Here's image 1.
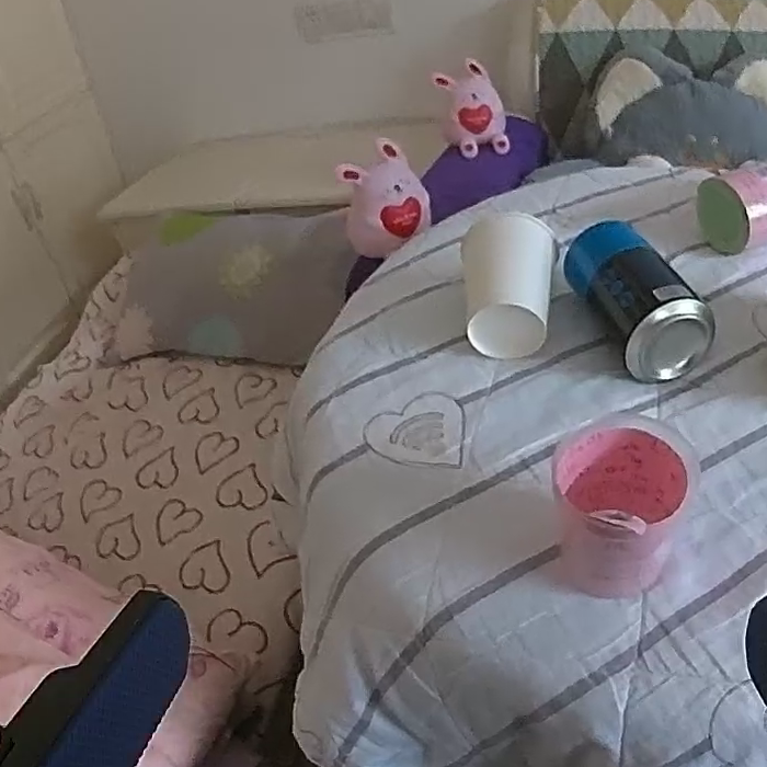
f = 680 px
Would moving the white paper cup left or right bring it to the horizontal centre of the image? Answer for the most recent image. left
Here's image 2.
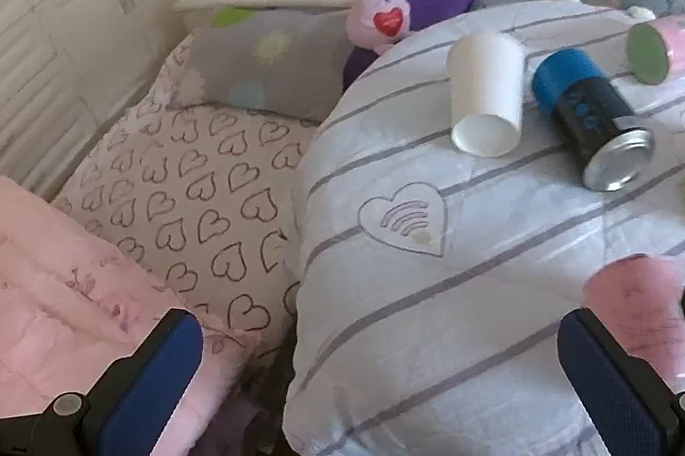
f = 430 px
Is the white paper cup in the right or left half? right
